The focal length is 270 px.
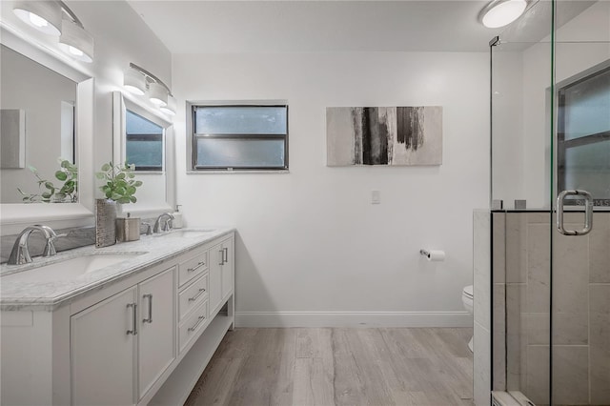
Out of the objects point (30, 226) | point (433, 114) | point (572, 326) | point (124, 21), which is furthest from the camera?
point (433, 114)

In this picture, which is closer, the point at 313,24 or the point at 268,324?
the point at 313,24

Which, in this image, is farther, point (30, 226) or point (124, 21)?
point (124, 21)

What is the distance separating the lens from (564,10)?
1.25 meters

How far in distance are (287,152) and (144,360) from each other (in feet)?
5.98

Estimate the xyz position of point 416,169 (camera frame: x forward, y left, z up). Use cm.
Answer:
(240, -99, 30)

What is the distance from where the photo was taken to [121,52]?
1.78m

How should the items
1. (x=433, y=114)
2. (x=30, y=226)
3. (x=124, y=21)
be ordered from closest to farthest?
(x=30, y=226) → (x=124, y=21) → (x=433, y=114)

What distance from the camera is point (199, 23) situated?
1992 millimetres

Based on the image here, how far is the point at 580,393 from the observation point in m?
1.36

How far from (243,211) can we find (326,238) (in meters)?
0.78

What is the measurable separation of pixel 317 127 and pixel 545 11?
1537 millimetres

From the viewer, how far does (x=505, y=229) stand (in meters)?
1.38

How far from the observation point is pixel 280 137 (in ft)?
8.18

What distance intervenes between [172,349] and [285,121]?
194 cm

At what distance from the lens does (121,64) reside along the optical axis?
1.78 metres

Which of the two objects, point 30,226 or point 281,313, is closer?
point 30,226

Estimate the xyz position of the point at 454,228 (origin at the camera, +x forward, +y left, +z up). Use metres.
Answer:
(2.40, -1.33, -0.22)

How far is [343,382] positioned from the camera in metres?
1.65

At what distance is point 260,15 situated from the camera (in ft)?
6.29

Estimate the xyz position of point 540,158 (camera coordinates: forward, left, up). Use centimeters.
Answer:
(130, -113, 21)

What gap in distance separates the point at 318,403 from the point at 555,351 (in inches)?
48.4

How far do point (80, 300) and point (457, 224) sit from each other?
2.57 meters
